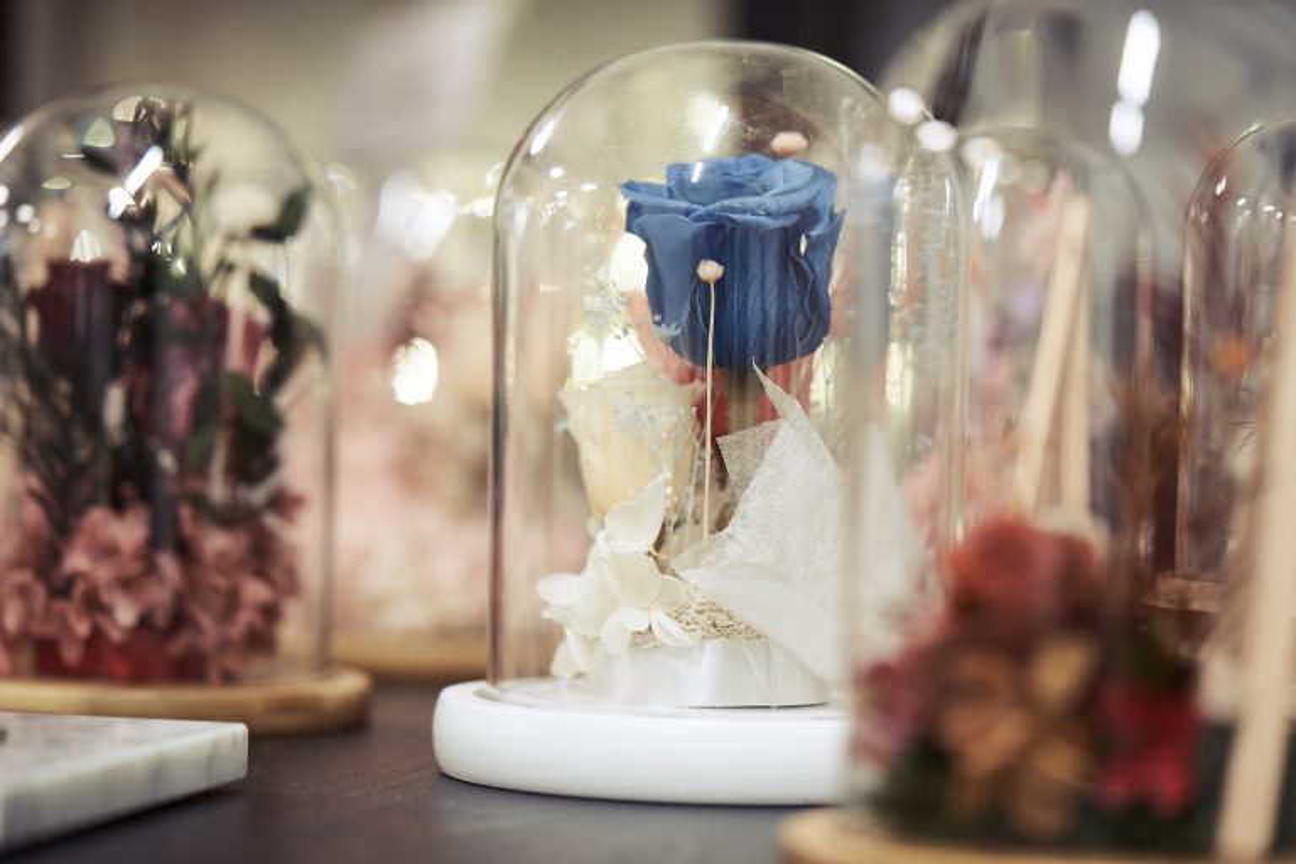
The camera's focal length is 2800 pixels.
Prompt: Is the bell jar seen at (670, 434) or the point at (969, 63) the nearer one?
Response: the bell jar seen at (670, 434)

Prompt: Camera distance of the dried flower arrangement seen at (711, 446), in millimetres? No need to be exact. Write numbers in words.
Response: seven hundred forty-seven millimetres

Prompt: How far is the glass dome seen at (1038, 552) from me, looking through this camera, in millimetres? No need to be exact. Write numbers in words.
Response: five hundred ninety-two millimetres

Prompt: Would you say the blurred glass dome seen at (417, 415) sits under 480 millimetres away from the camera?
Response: no

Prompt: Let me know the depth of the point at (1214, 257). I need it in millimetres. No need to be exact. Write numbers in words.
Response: seven hundred seventy-six millimetres

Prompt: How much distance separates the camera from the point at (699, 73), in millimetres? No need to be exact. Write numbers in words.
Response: seven hundred eighty-two millimetres

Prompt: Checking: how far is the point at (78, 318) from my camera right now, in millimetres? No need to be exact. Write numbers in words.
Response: eight hundred sixty-eight millimetres

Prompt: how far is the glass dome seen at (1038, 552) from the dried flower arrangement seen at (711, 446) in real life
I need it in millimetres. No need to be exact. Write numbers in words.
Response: one hundred seventy millimetres

